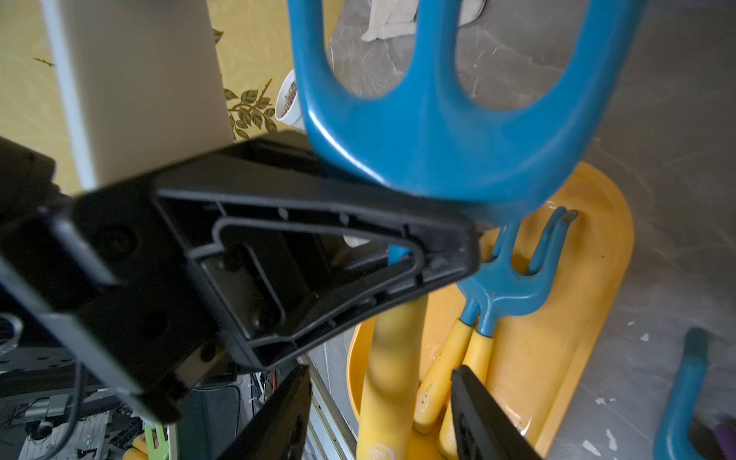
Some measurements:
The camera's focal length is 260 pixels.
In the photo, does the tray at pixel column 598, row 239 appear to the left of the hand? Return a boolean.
False

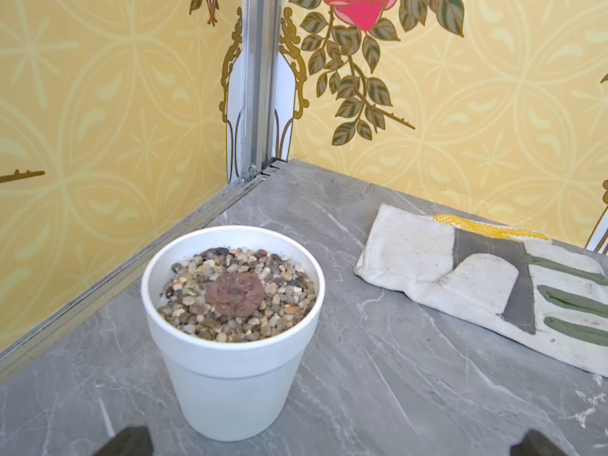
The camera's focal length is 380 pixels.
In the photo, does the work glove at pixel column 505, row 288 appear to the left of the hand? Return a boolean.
False

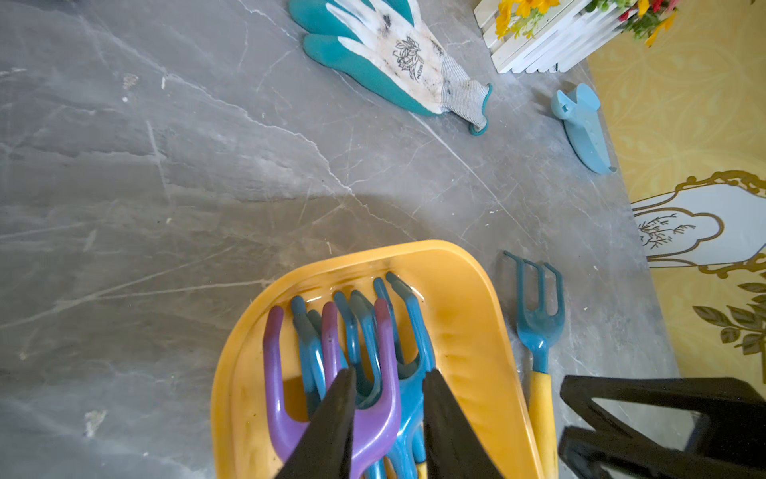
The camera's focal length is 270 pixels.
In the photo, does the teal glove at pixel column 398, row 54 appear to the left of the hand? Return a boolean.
False

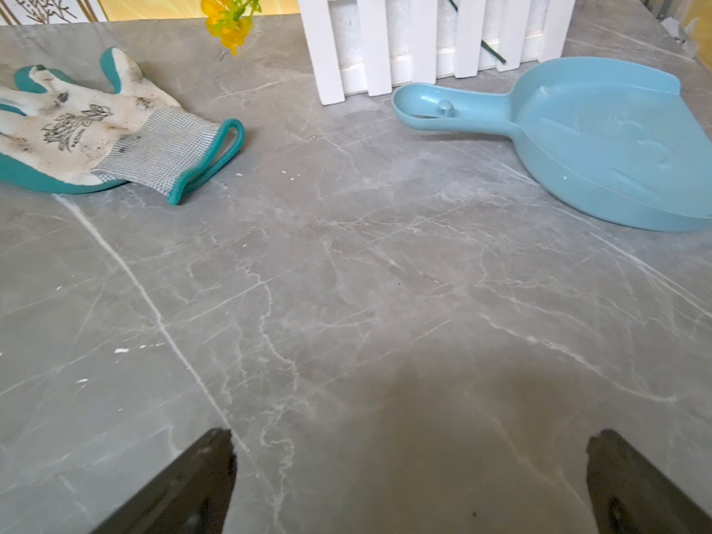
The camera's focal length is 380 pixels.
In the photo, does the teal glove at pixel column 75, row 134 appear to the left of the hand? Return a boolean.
True

